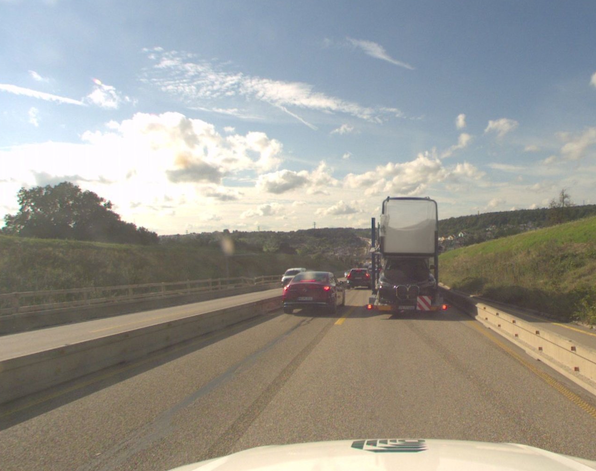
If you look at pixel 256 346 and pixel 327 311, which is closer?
pixel 256 346

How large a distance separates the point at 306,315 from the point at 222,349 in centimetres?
650

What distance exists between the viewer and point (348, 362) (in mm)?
7271

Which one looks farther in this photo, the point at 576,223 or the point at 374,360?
the point at 576,223

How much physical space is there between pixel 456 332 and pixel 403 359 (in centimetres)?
334

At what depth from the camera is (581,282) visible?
18.0m

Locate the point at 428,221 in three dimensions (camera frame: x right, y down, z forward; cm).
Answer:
(420, -44, 1377)

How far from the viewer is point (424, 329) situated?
426 inches

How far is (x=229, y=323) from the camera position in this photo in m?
12.8

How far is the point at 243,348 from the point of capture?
912 cm

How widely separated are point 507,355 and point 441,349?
129 cm

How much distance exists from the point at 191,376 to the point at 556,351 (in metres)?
5.37

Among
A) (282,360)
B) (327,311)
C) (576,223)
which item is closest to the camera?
(282,360)

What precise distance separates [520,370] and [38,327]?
15.6 m

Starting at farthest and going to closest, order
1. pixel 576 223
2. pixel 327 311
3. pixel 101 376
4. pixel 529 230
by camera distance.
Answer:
1. pixel 529 230
2. pixel 576 223
3. pixel 327 311
4. pixel 101 376

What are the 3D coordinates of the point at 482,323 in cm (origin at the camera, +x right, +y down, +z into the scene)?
(499, 231, 1135)

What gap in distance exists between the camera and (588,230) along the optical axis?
111 ft

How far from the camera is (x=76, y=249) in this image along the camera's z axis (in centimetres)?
8094

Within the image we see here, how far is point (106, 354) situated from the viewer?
25.6ft

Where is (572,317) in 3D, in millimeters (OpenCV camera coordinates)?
(7351, 2138, 10812)

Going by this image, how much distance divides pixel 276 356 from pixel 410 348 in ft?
8.23

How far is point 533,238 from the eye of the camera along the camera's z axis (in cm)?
4891

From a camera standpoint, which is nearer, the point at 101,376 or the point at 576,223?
the point at 101,376
